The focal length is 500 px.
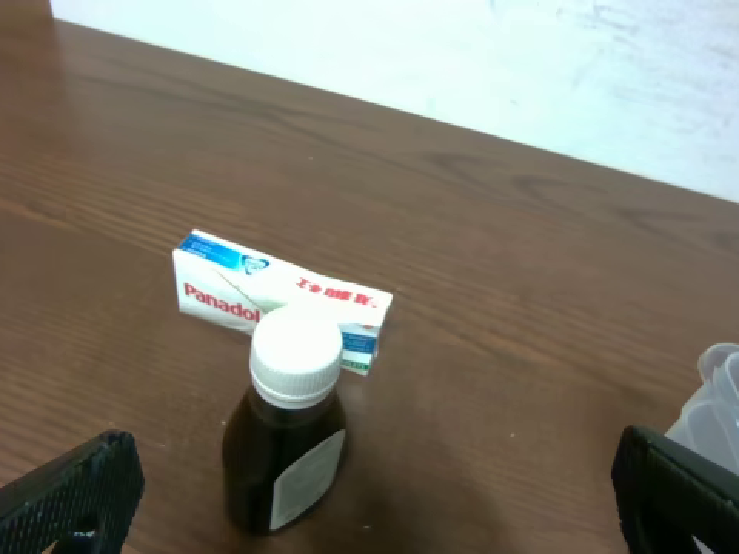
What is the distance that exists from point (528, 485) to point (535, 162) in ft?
1.289

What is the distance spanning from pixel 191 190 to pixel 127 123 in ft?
0.420

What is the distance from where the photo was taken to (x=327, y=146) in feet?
1.643

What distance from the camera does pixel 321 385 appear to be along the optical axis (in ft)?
0.535

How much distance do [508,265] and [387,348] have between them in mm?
146

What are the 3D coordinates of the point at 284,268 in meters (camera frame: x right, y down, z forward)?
(-0.048, -0.005, 0.282)

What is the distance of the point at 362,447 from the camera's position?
0.866 ft

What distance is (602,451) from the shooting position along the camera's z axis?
0.288 meters

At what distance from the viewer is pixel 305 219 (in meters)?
0.406

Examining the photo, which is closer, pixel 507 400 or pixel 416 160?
pixel 507 400

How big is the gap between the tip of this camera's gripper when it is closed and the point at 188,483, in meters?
0.174

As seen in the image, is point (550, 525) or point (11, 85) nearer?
point (550, 525)

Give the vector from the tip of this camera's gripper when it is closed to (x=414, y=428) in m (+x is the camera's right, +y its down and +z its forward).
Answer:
(0.027, 0.050, 0.182)

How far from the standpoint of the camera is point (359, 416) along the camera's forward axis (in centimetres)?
27.7

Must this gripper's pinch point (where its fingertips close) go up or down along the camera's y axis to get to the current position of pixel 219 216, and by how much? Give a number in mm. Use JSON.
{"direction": "up", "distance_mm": 81}

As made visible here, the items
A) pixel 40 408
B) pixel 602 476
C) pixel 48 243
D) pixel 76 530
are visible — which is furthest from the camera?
pixel 48 243

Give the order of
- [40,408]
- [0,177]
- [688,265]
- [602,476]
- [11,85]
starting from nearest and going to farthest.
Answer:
[40,408] → [602,476] → [0,177] → [688,265] → [11,85]

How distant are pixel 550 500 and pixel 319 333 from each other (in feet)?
0.570

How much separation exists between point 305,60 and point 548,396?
0.466 m

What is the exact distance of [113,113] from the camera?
0.481 meters

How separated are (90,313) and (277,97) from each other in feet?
1.173

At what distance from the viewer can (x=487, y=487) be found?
0.259m

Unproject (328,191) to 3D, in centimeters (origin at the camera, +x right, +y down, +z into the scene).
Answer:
(-3.6, -7.5, 44.1)

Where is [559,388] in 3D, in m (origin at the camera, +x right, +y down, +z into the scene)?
(0.121, 0.071, 0.317)

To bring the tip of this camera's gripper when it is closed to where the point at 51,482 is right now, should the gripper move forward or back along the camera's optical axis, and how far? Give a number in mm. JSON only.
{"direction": "back", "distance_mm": 19}

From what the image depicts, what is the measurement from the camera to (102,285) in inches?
12.42

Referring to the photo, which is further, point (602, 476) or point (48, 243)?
point (48, 243)
